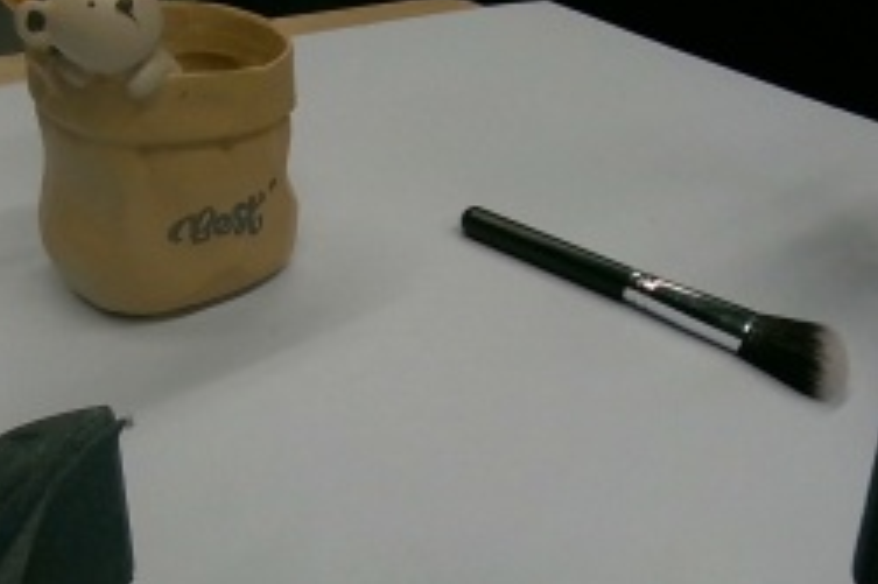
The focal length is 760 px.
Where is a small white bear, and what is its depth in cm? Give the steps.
Pixel: (92, 22)
Edge pixels: (22, 38), (159, 38)
Apparent size = 159 - 22 = 137 px
Real size ~ 3.2 cm
Depth = focal length * real size / apparent size = 760 * 3.2 / 137 = 17.8 cm
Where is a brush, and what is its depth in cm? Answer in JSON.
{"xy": [788, 347], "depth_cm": 25.5}
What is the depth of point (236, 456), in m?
0.208
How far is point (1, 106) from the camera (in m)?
0.355
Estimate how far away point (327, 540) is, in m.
0.190
